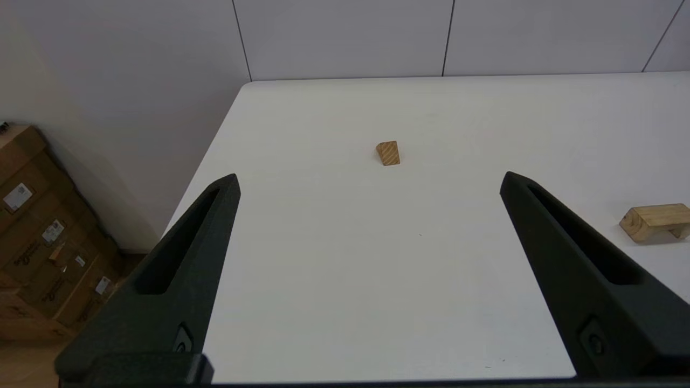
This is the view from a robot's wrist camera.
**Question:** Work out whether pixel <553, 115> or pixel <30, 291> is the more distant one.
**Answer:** Pixel <30, 291>

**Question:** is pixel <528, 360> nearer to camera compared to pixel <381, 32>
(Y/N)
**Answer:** Y

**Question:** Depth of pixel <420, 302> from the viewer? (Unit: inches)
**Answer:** About 13.7 inches

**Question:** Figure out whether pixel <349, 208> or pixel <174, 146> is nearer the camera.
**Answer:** Pixel <349, 208>

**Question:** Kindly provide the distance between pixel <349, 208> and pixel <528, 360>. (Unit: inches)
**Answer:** About 9.8 inches

